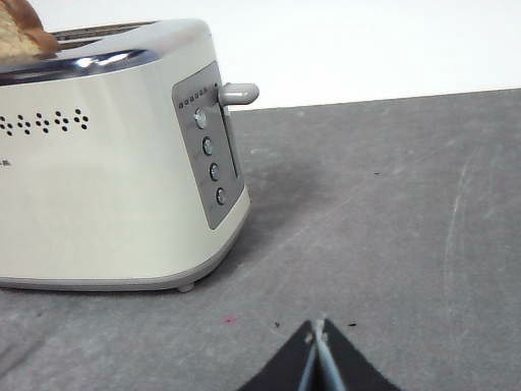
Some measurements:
Straight-line range from the fingertips to the toaster at x=116, y=188: 24.1 cm.
The button at x=199, y=116 has a depth from the camera of 33.6 cm.
To bring the tool in line with the bread at x=14, y=31, nudge it left.
I need to move sideways to line up with the button at x=199, y=116, and the move is 8.6 cm left.
Only counting the approach direction, the bread at x=14, y=31 is forward of the fingertip plane by 21.8 cm.
